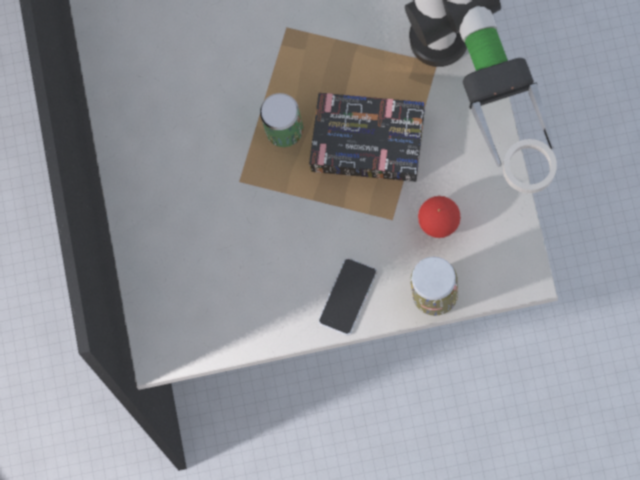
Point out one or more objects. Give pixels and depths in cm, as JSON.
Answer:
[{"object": "phone", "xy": [347, 296], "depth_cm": 387.0}]

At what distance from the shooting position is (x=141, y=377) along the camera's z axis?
386.6cm

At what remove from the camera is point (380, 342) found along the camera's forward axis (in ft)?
15.410

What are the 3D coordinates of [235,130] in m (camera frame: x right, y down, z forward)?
(-0.164, -0.213, 3.989)

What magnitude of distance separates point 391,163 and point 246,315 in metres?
0.398

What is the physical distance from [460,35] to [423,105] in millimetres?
166

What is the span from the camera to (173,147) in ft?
13.087

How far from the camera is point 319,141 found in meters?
3.912

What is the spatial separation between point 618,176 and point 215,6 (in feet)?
3.876

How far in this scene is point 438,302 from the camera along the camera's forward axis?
3.755 meters

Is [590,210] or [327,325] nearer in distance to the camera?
[327,325]

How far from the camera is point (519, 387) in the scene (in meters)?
4.642

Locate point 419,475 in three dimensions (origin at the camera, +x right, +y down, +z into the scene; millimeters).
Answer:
(223, 529, 4605)

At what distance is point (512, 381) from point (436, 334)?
0.670ft

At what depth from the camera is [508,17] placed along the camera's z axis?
4893 millimetres

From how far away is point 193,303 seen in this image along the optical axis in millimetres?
3898

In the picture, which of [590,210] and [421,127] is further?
[590,210]
